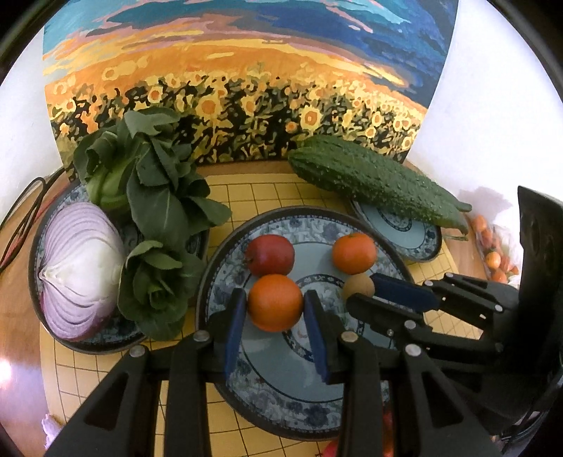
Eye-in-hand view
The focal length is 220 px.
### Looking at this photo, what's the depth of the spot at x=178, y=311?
11.0 centimetres from the camera.

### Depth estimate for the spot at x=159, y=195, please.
Roughly 11.1 centimetres from the viewpoint.

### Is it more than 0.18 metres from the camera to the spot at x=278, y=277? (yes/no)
No.

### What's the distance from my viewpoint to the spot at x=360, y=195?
Approximately 17.8 centimetres.

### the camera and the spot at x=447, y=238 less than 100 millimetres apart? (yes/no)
No.

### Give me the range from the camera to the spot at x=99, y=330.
I'd estimate 8.2 centimetres.

